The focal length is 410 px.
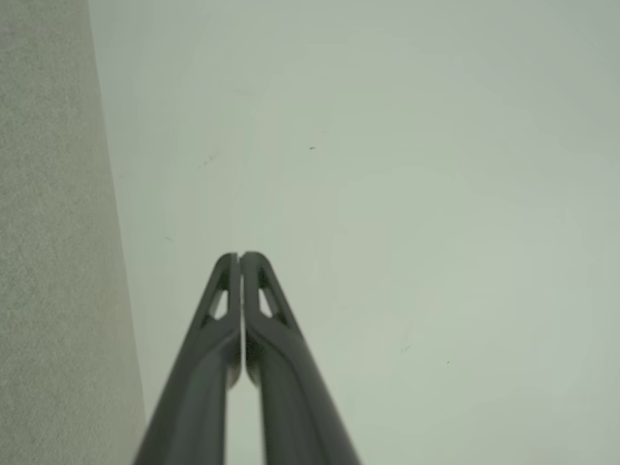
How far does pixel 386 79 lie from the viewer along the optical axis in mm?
524

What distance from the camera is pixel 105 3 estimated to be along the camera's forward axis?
0.428 meters

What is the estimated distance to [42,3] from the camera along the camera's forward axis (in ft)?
0.632

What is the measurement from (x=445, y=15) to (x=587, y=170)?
0.963 feet

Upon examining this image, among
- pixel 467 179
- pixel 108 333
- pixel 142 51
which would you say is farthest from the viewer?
pixel 467 179

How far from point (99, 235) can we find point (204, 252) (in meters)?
0.346

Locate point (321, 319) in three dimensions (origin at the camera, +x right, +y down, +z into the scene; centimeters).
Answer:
(1.6, 14.4, 70.2)

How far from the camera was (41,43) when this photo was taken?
0.192 m

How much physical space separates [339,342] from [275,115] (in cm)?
40.5

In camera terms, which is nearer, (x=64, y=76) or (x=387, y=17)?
(x=64, y=76)

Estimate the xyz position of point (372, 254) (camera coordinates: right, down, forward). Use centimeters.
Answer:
(9.0, 3.2, 64.7)

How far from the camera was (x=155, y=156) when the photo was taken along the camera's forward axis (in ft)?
1.753

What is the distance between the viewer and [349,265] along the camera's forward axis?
0.655 metres

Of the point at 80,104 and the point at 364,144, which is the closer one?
the point at 80,104

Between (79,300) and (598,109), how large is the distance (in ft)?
2.099

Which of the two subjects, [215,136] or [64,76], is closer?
[64,76]

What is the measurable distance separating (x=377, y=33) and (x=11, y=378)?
49.8 centimetres

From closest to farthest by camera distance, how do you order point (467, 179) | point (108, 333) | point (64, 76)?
point (64, 76), point (108, 333), point (467, 179)

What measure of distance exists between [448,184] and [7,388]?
559mm

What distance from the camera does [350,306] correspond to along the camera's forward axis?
27.20 inches

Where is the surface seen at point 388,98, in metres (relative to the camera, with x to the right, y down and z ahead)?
(0.098, -0.171, 0.537)

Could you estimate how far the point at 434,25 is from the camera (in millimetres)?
499

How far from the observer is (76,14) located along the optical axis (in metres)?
0.240
